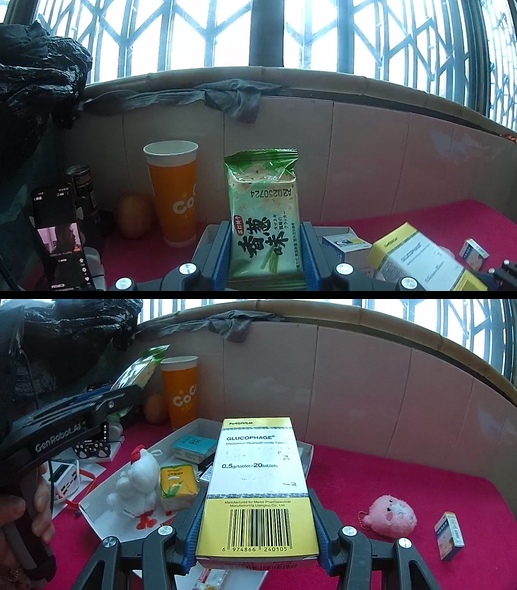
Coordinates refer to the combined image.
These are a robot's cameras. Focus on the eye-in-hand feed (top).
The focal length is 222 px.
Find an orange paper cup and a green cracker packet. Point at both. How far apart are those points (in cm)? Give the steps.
Orange paper cup: at (174, 195), depth ≈ 30.3 cm
Green cracker packet: at (263, 217), depth ≈ 11.9 cm
Offset in the image plane ≈ 13.4 cm
Depth offset = 30.3 - 11.9 = 18.4 cm
Distance = √(offset in the image plane² + depth offset²) = √(13.4² + 18.4²) = 22.8 cm
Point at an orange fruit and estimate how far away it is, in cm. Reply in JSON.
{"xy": [134, 215], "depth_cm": 32.0}
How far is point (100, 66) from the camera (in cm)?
49.0
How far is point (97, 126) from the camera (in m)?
0.333
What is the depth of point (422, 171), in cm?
45.3
